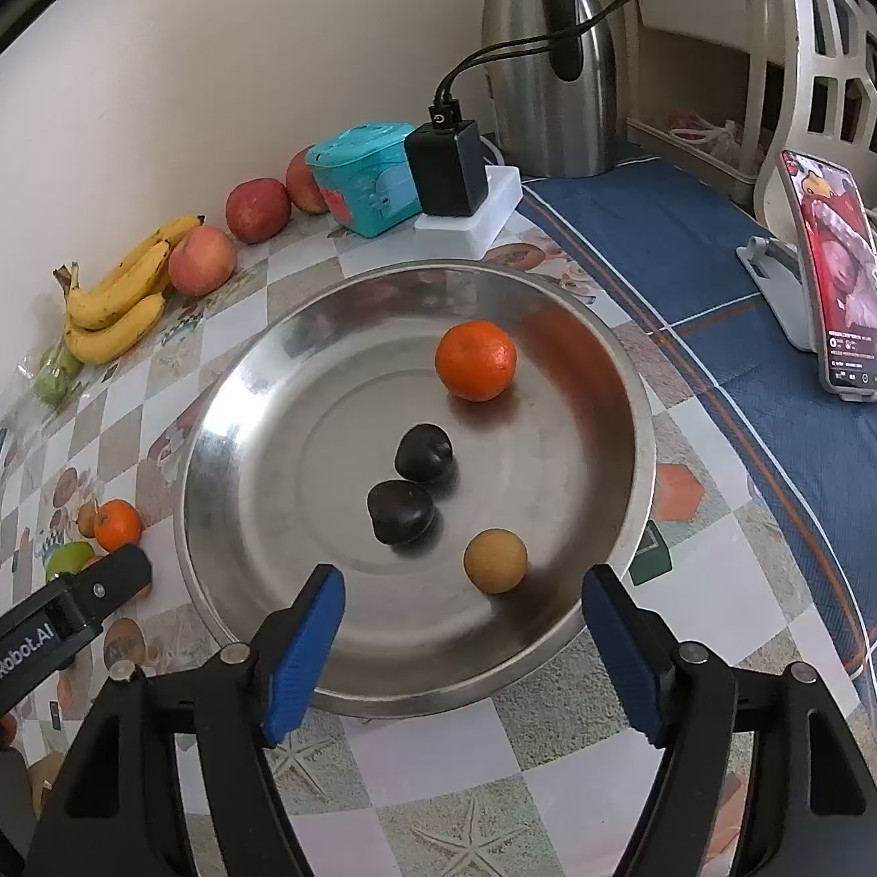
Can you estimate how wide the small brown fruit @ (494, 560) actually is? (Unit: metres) I'd say 0.025 metres.
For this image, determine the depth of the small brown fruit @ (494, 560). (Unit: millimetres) Somewhere near 154 millimetres.
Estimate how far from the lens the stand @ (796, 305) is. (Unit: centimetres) Maybe 20.5 centimetres.
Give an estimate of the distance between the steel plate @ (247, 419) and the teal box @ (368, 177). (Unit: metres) 0.205 metres or so.
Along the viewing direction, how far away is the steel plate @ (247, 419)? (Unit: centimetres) That's 22.1 centimetres.
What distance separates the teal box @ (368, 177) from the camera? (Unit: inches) The depth is 10.1 inches.
